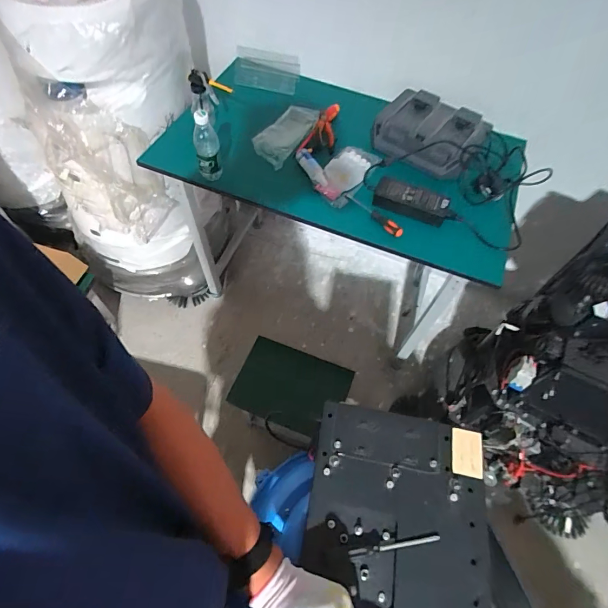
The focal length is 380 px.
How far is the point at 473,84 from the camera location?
1.073 metres

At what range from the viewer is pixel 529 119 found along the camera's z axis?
114.7 cm

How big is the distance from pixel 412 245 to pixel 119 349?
0.766 m

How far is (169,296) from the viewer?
1.615 m

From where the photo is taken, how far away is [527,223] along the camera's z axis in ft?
4.803

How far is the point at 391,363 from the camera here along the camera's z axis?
1.581 m

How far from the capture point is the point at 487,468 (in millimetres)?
1278

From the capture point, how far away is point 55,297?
267 millimetres

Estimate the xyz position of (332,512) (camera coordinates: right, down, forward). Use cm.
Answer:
(3.6, 26.2, 48.2)

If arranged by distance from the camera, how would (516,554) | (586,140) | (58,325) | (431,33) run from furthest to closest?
(516,554) > (586,140) > (431,33) > (58,325)

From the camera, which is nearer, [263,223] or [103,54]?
[103,54]

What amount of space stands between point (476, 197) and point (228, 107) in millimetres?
803

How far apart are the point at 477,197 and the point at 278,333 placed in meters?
0.930

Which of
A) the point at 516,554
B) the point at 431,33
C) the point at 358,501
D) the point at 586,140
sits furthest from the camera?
the point at 516,554

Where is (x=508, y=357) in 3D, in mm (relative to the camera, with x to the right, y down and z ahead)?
(566, 149, 1059)

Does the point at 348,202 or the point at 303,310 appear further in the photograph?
the point at 303,310

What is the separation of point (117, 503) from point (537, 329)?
3.449 ft

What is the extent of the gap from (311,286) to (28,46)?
1.202 m

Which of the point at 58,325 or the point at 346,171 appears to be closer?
the point at 58,325

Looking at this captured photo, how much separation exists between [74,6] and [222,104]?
0.416 m

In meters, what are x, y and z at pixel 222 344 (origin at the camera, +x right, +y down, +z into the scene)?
(-0.335, 0.168, 1.578)

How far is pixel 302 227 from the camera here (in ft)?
6.132

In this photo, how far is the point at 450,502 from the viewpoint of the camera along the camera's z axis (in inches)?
19.23
